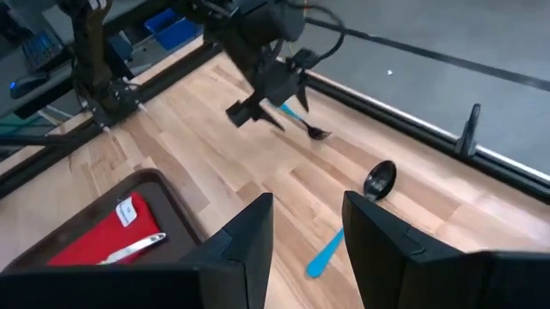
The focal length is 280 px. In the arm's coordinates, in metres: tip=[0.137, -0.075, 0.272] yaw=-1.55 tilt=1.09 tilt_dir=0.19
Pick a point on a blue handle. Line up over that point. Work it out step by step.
Blue handle: pixel (318, 264)
Where the gripper would land: below the picture
Offset right in the picture ≈ -0.046 m
Offset up in the picture ≈ 0.073 m
Picture right, in the arm's axes = (cos(yaw), sin(yaw)) = (cos(-1.55), sin(-1.55)) = (0.021, -1.000)
Picture up, in the arm's axes = (-sin(yaw), cos(yaw)) = (1.000, 0.021)
Move = offset right × picture right + offset up × picture up = -0.046 × (0.021, -1.000) + 0.073 × (1.000, 0.021) = (0.072, 0.048) m
Target = tip + move = (0.137, -0.075) + (0.072, 0.048) = (0.209, -0.027) m
Distance to move = √(0.072² + 0.048²) = 0.087 m
Lined up before moving (within 0.02 m)? 0.087 ≥ 0.02, so no
